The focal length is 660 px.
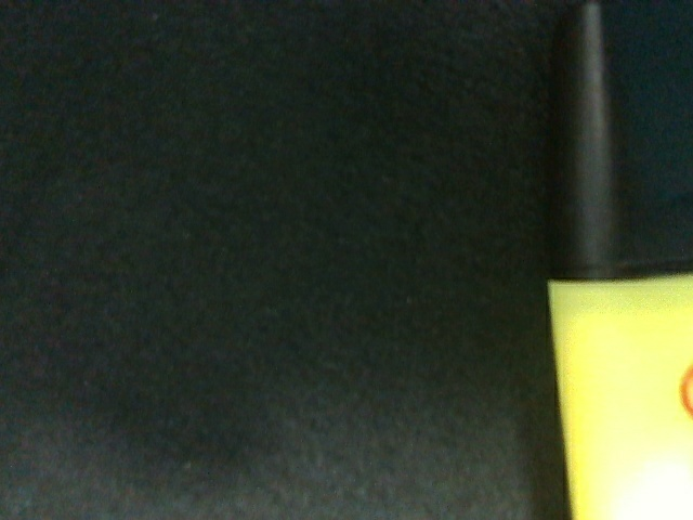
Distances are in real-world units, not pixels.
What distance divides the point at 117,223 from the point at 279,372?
30 millimetres

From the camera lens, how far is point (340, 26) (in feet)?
0.291

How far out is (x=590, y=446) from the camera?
0.248 feet

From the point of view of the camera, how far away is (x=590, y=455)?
76 millimetres

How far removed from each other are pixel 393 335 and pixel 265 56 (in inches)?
1.62

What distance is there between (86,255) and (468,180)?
0.172 ft

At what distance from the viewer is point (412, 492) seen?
0.088 meters

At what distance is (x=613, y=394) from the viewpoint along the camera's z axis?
0.242 feet

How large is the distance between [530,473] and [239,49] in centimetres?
6.9

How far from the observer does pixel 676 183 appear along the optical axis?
7.2 cm

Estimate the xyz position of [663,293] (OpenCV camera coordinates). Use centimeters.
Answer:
(3.4, 0.3, 7.2)

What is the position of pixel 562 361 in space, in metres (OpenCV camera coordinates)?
(0.026, 0.012, 0.079)

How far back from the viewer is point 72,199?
3.53 inches

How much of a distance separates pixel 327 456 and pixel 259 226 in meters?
0.032

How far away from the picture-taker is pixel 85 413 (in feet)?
0.293

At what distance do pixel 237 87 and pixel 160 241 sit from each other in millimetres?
23

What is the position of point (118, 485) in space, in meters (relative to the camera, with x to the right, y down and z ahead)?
(-0.031, 0.030, 0.089)

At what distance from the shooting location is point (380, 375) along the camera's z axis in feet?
0.290
